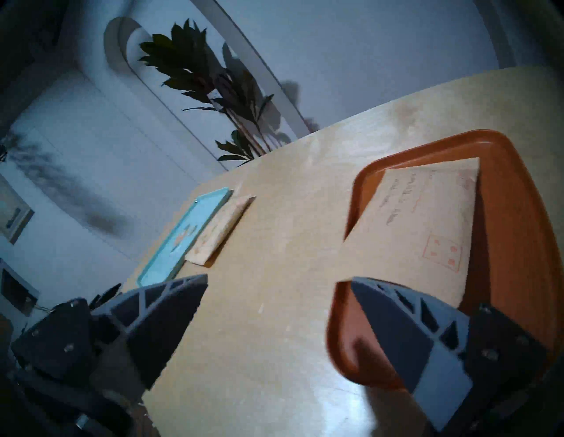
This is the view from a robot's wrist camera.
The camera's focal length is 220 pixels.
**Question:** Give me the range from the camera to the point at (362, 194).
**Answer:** 256 millimetres.

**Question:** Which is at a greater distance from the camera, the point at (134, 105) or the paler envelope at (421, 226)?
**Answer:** The point at (134, 105).

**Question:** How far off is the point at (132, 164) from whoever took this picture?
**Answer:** 2248 millimetres.

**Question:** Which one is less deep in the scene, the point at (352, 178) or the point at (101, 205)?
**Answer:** The point at (352, 178).

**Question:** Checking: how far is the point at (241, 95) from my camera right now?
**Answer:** 1372 millimetres.

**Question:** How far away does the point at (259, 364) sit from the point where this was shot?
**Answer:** 198 millimetres.

